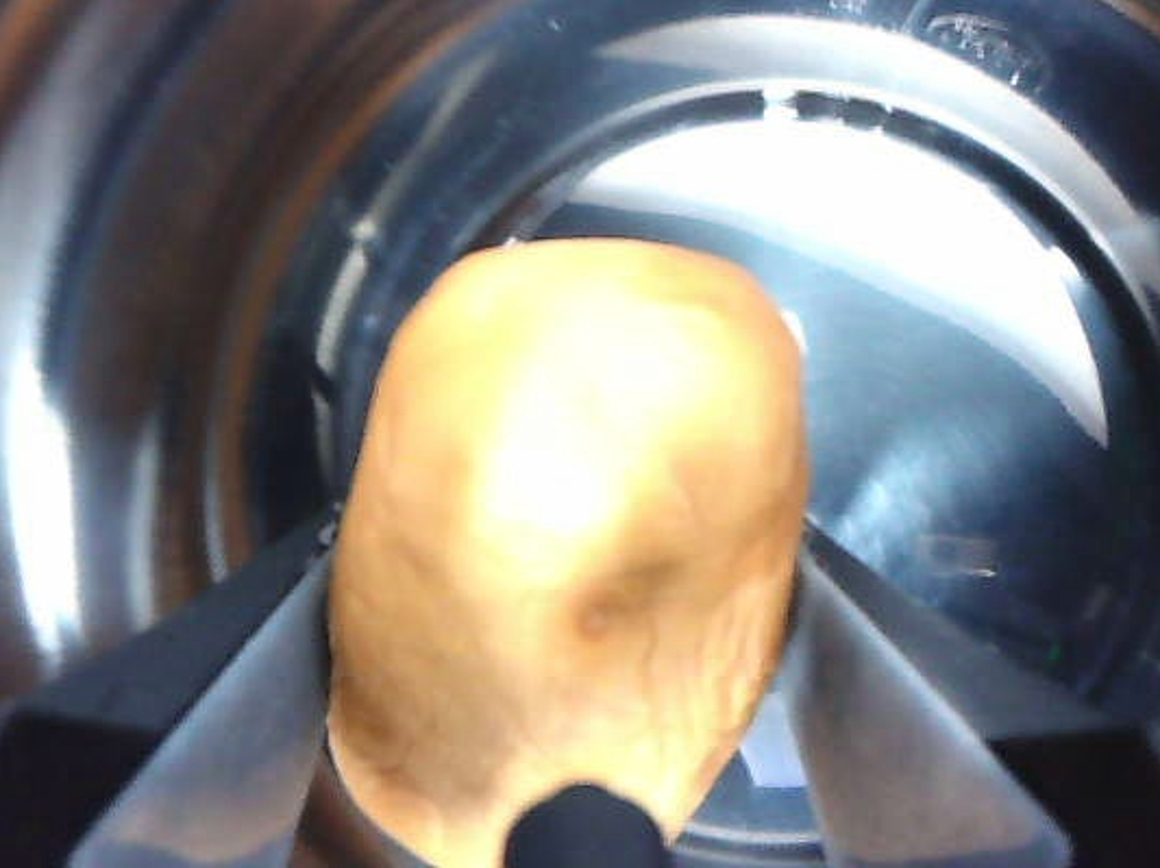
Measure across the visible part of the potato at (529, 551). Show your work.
True size ≈ 4.9 cm
Edge pixels: (343, 522), (788, 593)
Size in pixels = √((788 − 343)² + (593 − 522)²) = 451 px
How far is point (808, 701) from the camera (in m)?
0.105
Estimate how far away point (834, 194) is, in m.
0.179
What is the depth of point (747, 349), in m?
0.106
